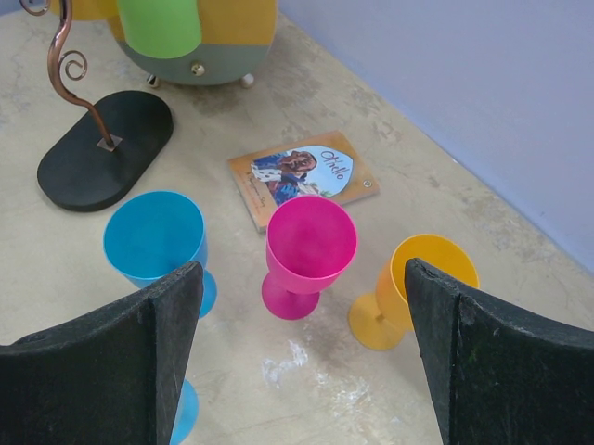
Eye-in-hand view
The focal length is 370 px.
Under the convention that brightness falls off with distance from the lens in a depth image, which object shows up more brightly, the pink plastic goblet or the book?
The pink plastic goblet.

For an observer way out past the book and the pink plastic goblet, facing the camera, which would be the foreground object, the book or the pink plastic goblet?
The book.

